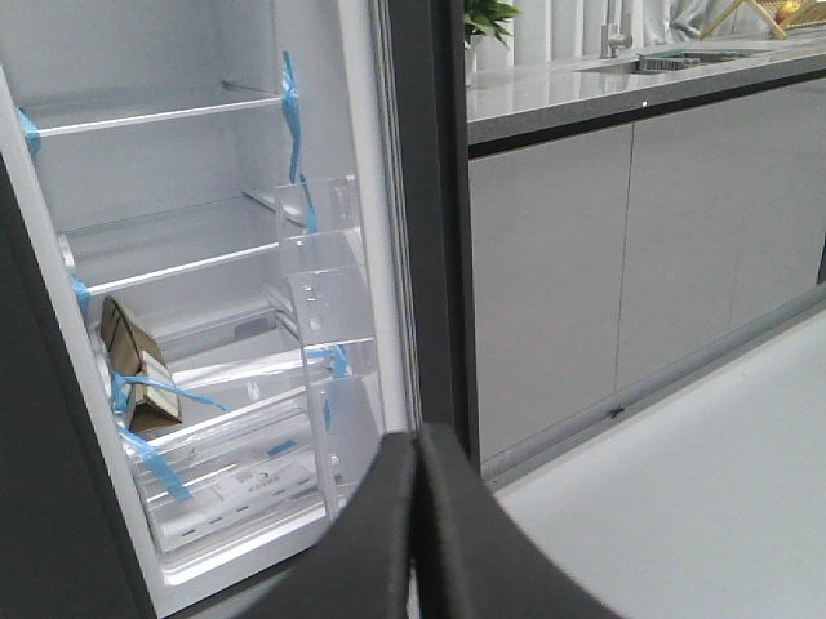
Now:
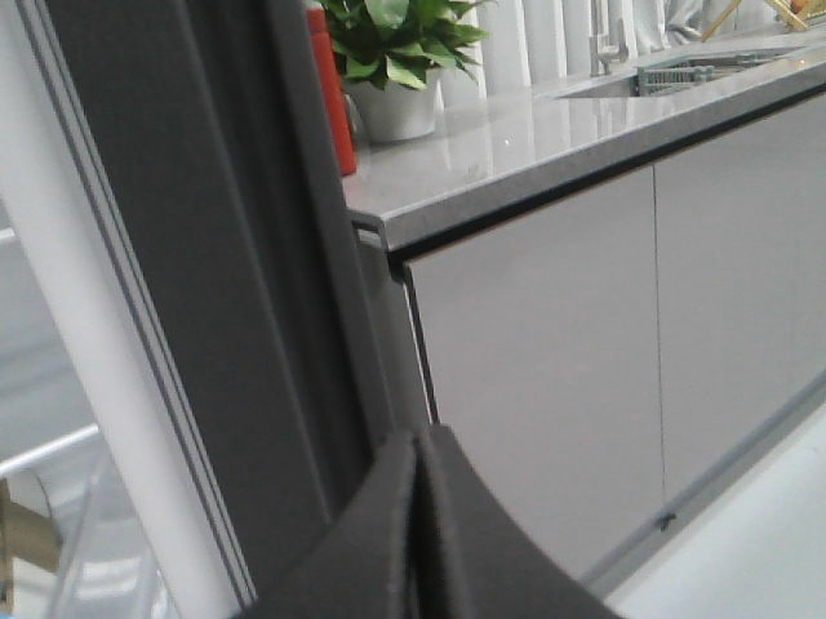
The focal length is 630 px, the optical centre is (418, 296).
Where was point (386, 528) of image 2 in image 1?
on the gripper
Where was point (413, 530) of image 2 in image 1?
on the gripper
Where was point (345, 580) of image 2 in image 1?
on the gripper
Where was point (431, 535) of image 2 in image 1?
on the gripper
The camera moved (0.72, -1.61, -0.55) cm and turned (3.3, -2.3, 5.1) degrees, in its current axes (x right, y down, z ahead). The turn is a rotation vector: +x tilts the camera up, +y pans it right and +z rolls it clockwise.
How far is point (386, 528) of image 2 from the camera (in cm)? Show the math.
Same point in image 1: it moves with the camera, so can't triangulate
Depth ~ 8.0 cm
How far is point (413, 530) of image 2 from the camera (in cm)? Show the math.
Same point in image 1: it moves with the camera, so can't triangulate
Depth ~ 8.8 cm
